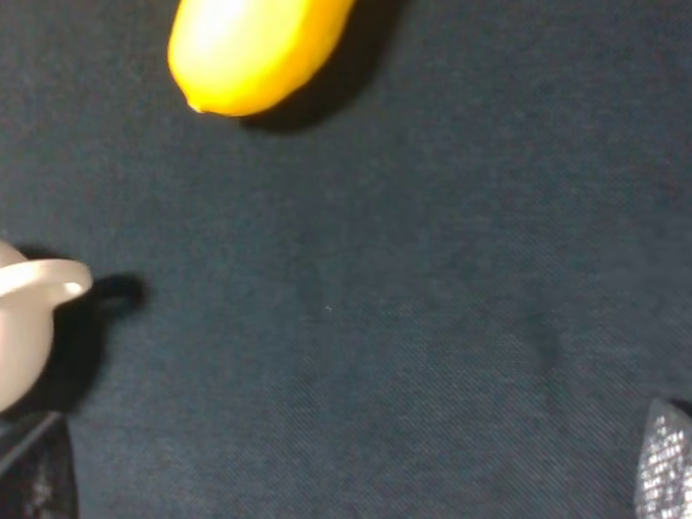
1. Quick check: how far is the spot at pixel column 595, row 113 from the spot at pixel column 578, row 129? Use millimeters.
About 9 millimeters, straight-line.
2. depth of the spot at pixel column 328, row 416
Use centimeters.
About 31.5 centimeters from the camera.
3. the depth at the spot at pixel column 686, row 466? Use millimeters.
It's roughly 112 millimeters from the lens.
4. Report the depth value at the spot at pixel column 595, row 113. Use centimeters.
About 29.8 centimeters.
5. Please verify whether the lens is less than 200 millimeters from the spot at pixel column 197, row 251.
No.
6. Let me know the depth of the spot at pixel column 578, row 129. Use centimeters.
Its depth is about 29.9 centimeters.
